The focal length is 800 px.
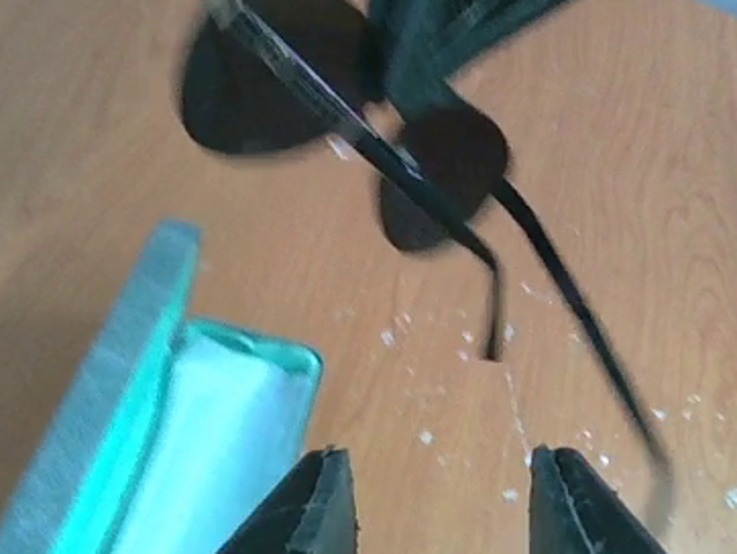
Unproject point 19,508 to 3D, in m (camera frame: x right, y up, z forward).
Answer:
(-0.100, -0.066, 0.243)

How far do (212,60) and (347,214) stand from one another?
0.842 ft

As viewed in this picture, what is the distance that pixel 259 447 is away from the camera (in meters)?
0.351

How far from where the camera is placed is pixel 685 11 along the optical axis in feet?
2.299

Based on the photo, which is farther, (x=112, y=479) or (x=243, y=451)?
(x=243, y=451)

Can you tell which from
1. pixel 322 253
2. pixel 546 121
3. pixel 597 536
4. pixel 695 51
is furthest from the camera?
pixel 695 51

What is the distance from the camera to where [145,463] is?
0.330 m

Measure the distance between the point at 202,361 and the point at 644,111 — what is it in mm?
396

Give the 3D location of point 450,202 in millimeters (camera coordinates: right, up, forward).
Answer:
(27, 24, 254)

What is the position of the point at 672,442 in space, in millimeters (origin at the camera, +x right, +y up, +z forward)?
(159, -86, 412)

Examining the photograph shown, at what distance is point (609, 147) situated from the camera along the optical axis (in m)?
0.548

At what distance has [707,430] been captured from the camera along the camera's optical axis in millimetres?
421

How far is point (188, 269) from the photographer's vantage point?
1.058 ft

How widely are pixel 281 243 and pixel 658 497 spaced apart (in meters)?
0.230

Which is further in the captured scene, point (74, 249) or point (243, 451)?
point (74, 249)

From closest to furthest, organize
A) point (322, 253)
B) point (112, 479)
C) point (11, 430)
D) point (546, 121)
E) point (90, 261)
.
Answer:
point (112, 479) → point (11, 430) → point (90, 261) → point (322, 253) → point (546, 121)

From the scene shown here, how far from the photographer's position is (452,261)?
1.474ft

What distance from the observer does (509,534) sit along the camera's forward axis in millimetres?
362

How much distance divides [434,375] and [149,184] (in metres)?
0.182

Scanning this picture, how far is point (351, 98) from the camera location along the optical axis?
0.714ft

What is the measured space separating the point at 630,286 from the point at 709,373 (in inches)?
2.64

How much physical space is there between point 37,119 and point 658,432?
0.372 m

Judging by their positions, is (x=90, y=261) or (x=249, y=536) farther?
(x=90, y=261)
